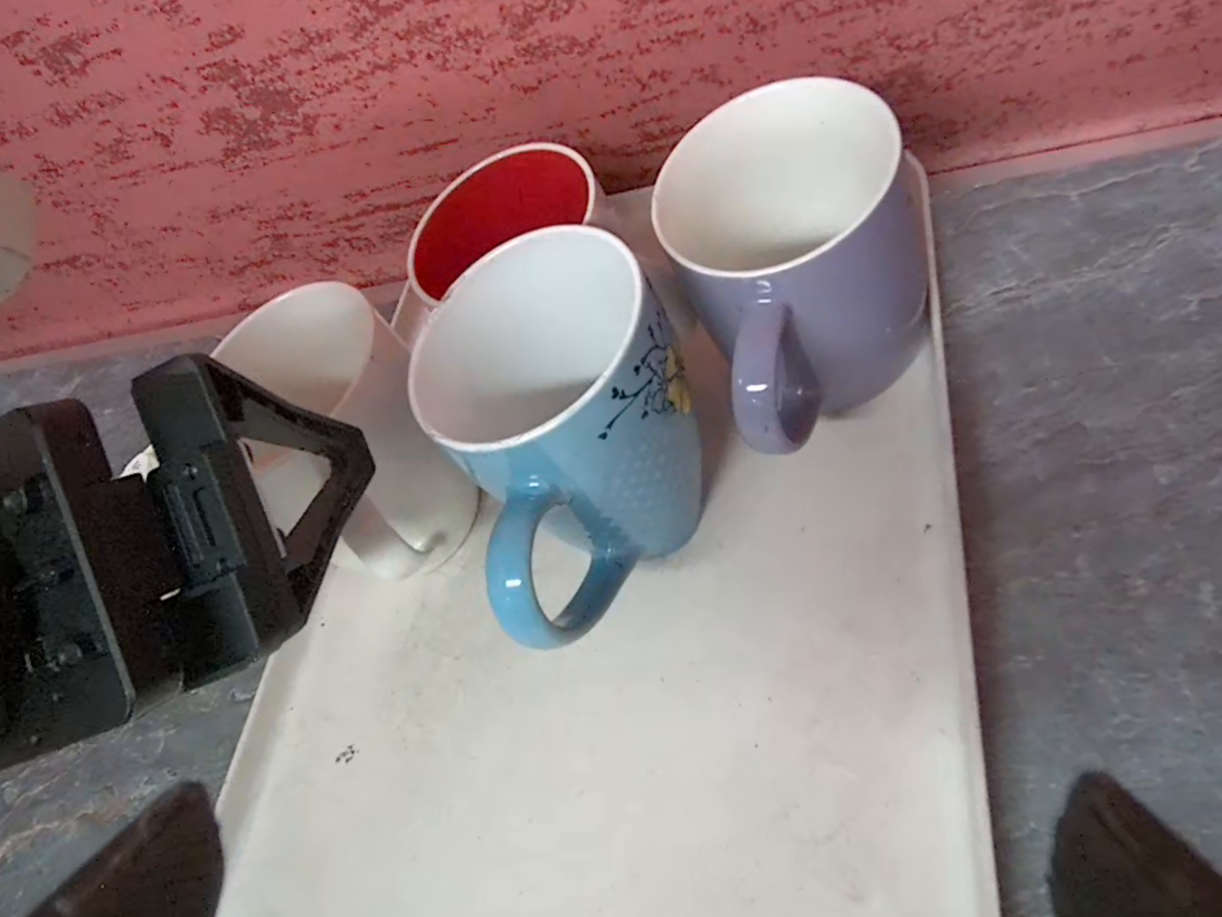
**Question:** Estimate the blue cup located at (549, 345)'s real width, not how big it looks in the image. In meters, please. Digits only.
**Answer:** 0.073

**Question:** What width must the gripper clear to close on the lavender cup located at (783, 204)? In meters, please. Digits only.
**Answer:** 0.079

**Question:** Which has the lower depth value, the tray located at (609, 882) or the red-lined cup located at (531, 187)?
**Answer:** tray

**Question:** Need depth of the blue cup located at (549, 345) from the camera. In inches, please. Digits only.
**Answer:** 12.2

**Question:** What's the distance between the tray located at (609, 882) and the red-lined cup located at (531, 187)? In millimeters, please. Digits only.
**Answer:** 246

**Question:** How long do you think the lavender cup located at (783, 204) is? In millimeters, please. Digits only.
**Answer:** 115

